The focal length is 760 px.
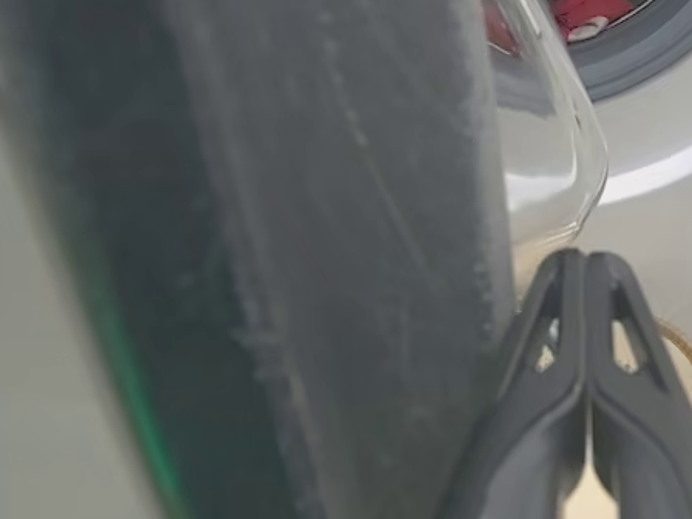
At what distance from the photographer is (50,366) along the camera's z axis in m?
0.754

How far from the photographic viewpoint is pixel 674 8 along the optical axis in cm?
42.0

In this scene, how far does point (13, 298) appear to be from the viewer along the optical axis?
82.8 centimetres

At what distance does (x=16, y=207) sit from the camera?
0.935m

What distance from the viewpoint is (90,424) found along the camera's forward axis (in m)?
0.699

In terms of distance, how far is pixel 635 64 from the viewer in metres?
0.438

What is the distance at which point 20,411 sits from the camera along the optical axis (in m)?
0.721
